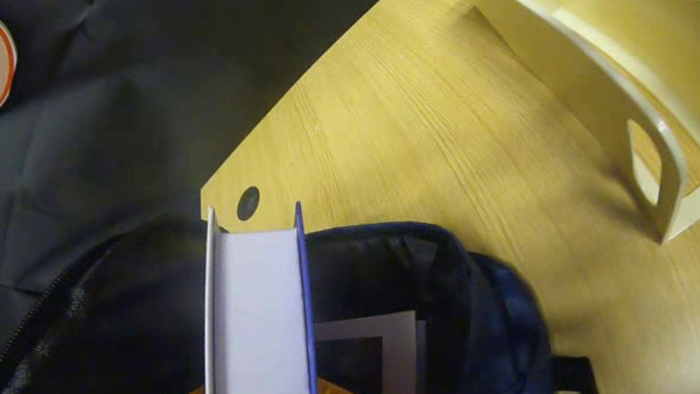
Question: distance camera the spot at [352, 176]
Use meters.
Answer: Close to 0.412 m.

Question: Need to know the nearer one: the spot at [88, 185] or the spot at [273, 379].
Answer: The spot at [273, 379] is closest.

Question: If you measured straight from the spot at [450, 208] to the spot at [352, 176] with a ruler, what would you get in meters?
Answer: It comes to 0.130 m.

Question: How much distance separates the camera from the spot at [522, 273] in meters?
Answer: I'd say 0.256 m.

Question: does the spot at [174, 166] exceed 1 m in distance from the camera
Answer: No

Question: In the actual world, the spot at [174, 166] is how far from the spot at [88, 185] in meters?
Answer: They're about 0.154 m apart.

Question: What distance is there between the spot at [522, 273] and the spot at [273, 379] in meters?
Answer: roughly 0.214 m

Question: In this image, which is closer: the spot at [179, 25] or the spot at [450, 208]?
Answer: I'd say the spot at [450, 208].

